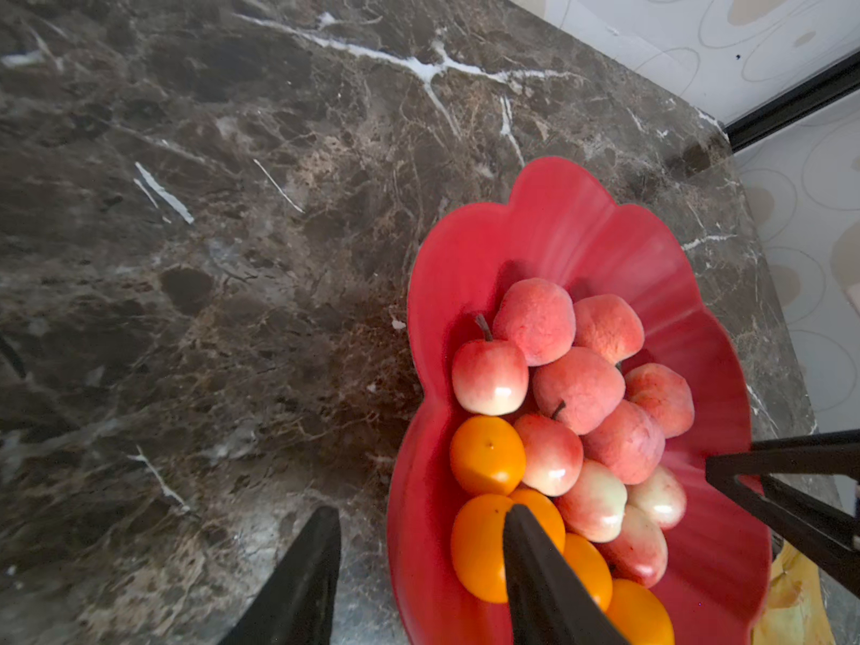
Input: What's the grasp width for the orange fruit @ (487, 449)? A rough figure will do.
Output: Around 3 cm across.
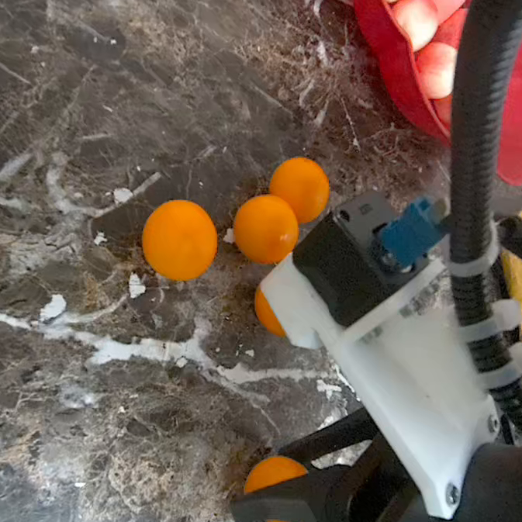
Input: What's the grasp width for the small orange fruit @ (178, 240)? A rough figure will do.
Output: Around 3 cm across.
